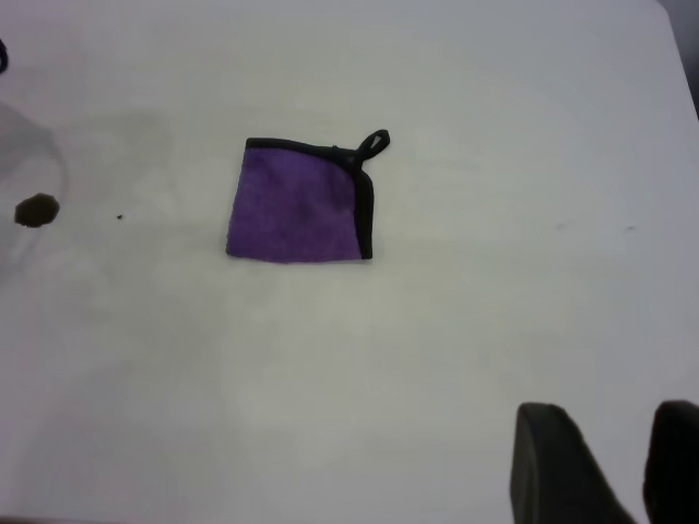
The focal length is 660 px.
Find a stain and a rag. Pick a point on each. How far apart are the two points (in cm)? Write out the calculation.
Stain: at (38, 210), depth ≈ 56.2 cm
Rag: at (297, 205), depth ≈ 55.2 cm
Difference in the image plane ≈ 21.7 cm
Depth difference = 56.2 − 55.2 = 1.0 cm
Total distance = √(difference in the image plane² + depth difference²) = √(21.7² + 1.0²) = 21.7 cm
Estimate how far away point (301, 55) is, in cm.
66.4
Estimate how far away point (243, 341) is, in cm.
50.3
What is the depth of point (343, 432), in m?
0.468
